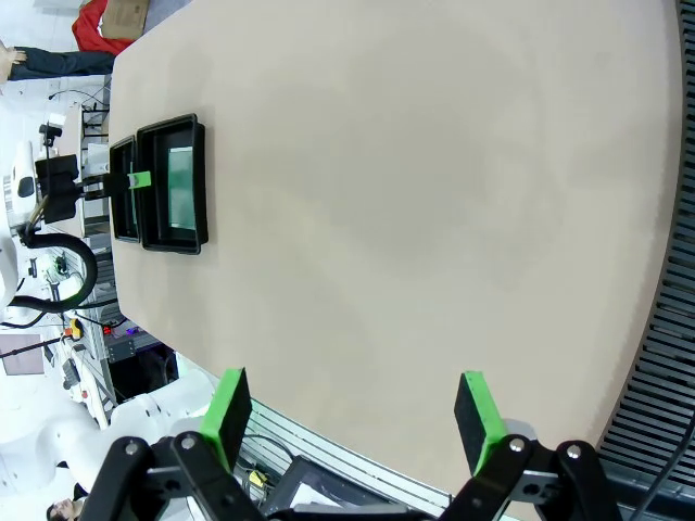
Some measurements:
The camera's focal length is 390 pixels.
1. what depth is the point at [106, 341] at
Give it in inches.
66.3
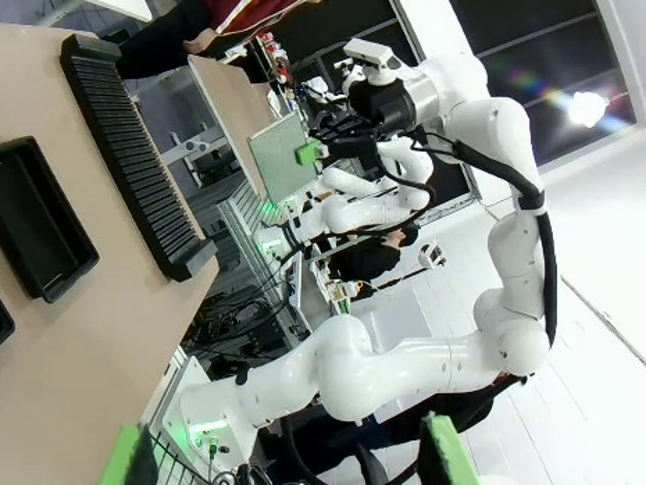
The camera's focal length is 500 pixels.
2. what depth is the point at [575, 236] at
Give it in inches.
133.8
